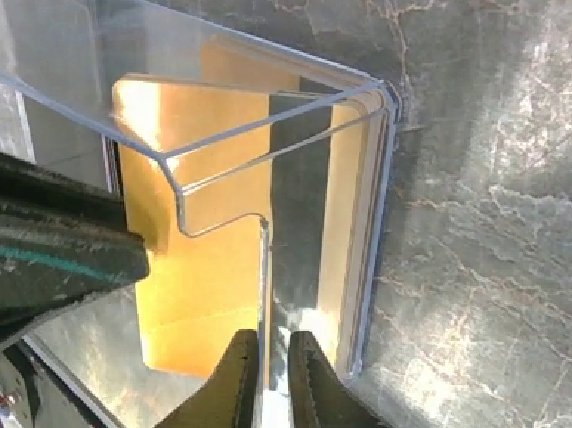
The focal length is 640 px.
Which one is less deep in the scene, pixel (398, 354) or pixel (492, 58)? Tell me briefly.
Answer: Should be pixel (492, 58).
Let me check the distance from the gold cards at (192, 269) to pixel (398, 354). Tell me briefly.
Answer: 6.0 centimeters
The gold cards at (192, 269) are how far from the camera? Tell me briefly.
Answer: 16.0 centimeters.
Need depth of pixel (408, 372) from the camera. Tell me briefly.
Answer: Roughly 17.2 centimeters from the viewpoint.
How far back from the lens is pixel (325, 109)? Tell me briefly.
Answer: 15.2 centimeters.
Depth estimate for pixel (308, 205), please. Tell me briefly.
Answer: Somewhere near 16.5 centimeters.
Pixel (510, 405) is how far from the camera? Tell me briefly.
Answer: About 15.0 centimeters.
